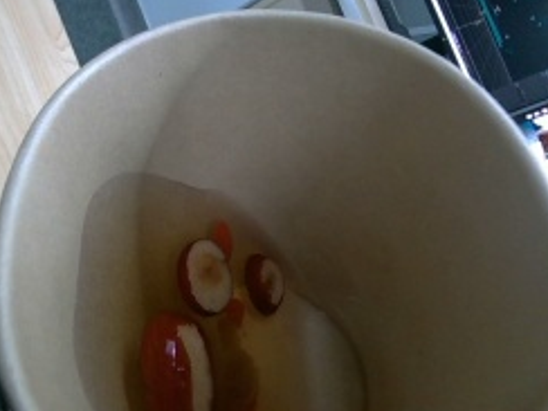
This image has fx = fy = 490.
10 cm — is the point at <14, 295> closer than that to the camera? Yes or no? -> yes
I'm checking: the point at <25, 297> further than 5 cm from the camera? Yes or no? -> yes
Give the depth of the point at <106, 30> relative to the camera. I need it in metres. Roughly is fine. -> ~1.48 m
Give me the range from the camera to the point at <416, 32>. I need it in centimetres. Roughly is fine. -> ~192 cm
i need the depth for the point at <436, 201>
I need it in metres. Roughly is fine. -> ~0.09 m
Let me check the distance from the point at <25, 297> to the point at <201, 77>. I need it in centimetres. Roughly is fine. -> ~5 cm
